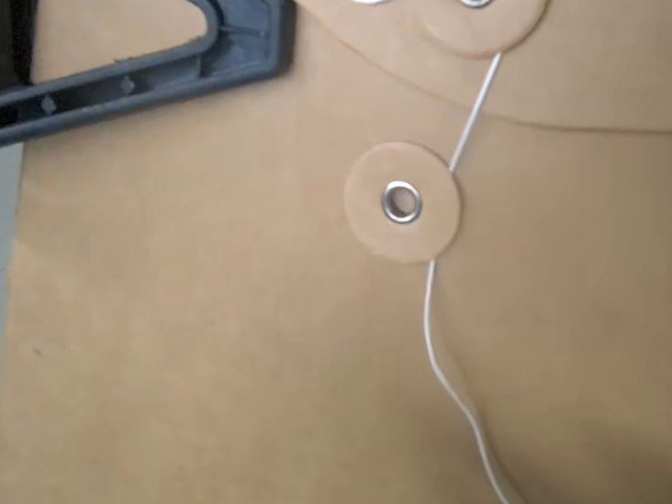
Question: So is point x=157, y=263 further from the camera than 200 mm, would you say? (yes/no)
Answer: No

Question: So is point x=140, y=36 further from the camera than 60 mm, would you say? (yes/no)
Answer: Yes

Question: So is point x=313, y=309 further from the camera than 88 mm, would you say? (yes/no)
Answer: Yes

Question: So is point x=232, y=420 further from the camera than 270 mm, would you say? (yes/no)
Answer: No

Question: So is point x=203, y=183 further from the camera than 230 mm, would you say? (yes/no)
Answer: No

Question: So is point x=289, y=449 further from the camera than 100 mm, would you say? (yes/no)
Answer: Yes

